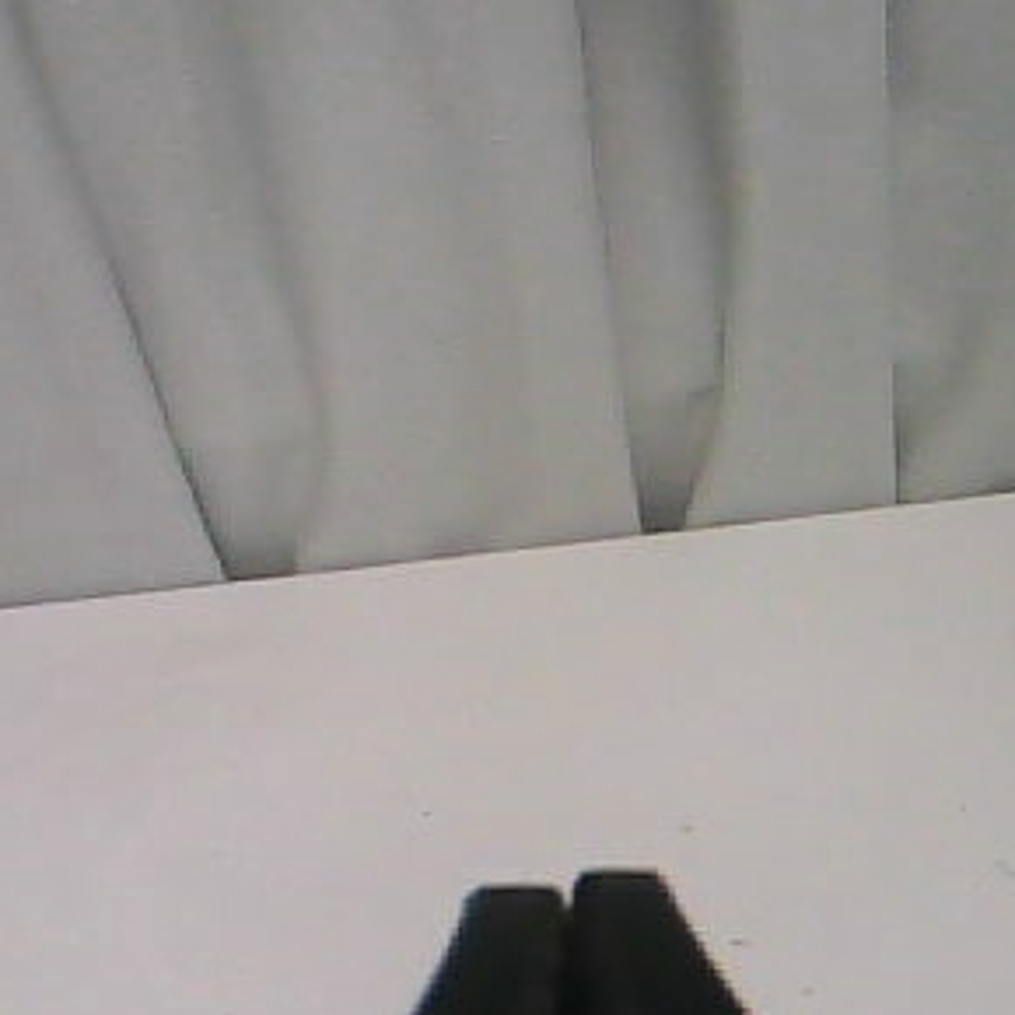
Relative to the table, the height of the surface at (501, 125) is 171 millimetres.
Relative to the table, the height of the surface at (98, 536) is 31 millimetres.
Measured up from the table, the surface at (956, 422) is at 33 millimetres.
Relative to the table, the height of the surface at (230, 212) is 149 millimetres.
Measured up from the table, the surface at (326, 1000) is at 0 millimetres.
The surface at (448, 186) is 152 millimetres above the table.
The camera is 280 millimetres above the table.
